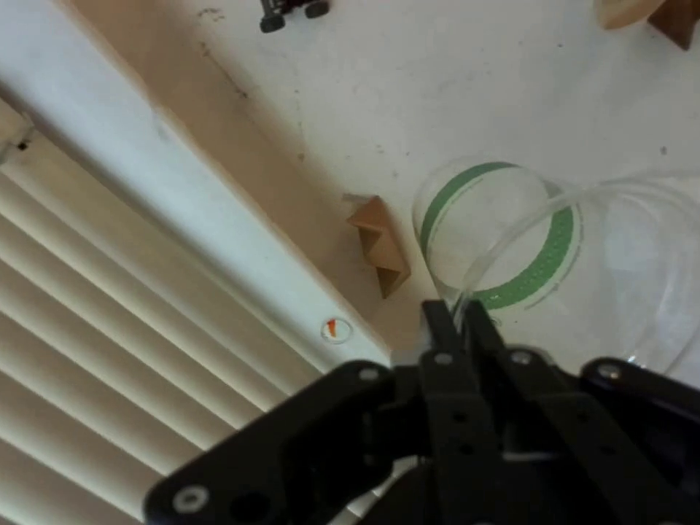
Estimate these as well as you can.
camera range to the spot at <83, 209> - 265 mm
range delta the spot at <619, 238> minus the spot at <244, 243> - 58 mm
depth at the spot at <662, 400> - 108 mm
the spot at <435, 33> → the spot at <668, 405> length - 247 mm
